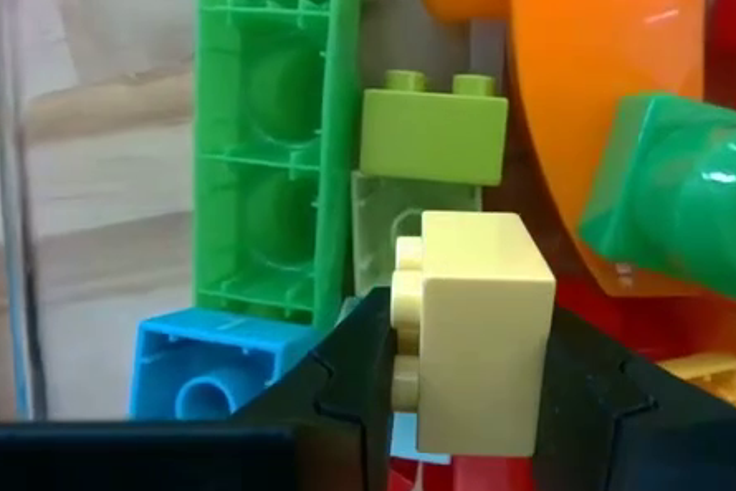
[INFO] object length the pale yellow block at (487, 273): 4.3 cm
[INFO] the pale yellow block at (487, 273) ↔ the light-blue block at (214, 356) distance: 6.5 cm
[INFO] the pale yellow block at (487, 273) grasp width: 2.0 cm
